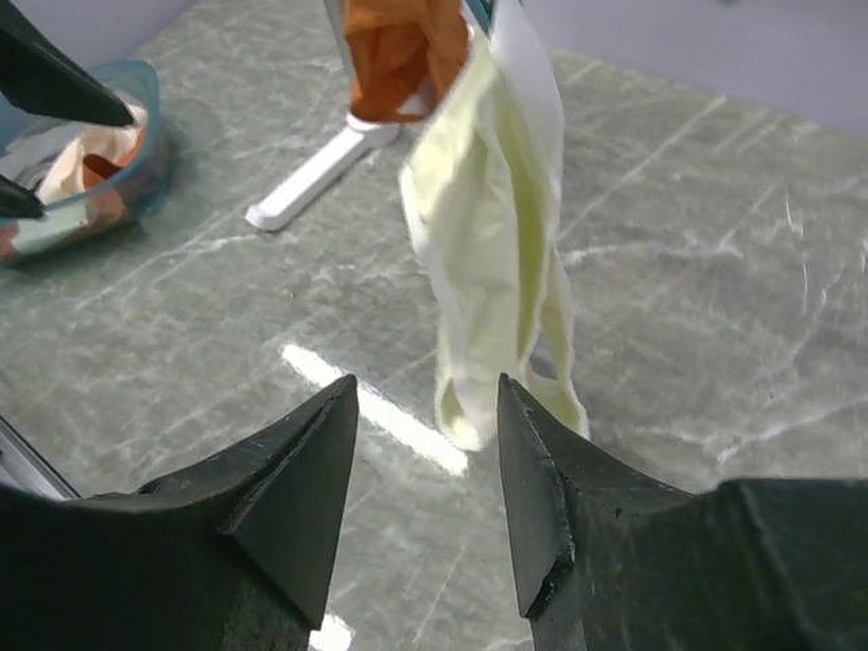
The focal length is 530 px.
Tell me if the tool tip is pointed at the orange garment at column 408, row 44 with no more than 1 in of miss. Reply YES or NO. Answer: NO.
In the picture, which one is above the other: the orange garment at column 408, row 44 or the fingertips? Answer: The orange garment at column 408, row 44.
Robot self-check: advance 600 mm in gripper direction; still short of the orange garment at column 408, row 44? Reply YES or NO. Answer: NO.
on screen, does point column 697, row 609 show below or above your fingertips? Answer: Below.
